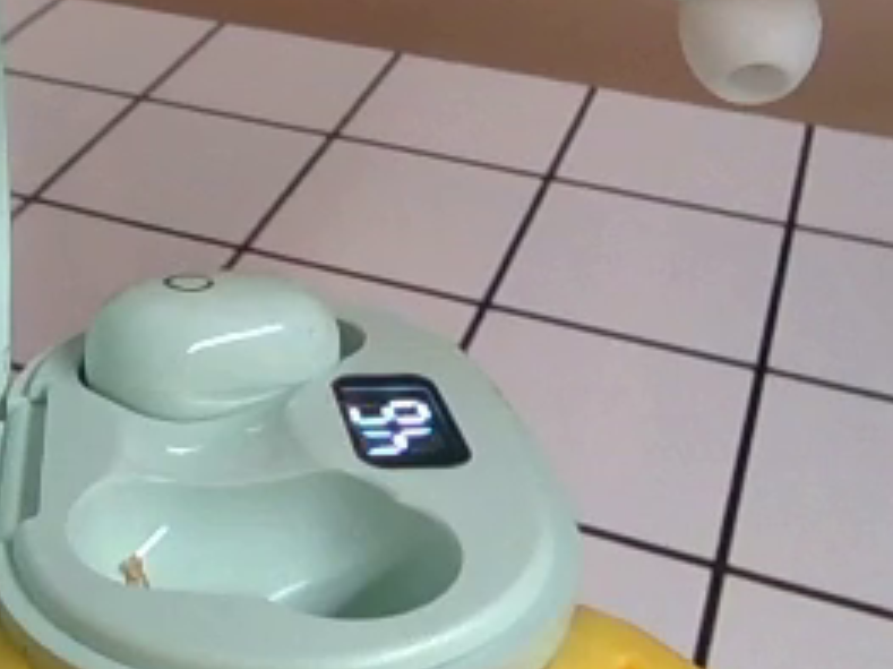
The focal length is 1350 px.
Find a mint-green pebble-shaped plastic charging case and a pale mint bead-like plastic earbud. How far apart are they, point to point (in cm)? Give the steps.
Mint-green pebble-shaped plastic charging case: at (283, 619), depth: about 7.8 cm
Pale mint bead-like plastic earbud: at (195, 344), depth: about 10.4 cm
Difference across the image: about 1.5 cm
Depth difference = 10.4 - 7.8 = 2.6 cm
Total distance = sqrt(difference across the image^2 + depth difference^2) = sqrt(1.5^2 + 2.6^2) = 3.0 cm
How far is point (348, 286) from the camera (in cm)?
51.7
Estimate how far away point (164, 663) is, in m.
0.076
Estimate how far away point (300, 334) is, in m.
0.107
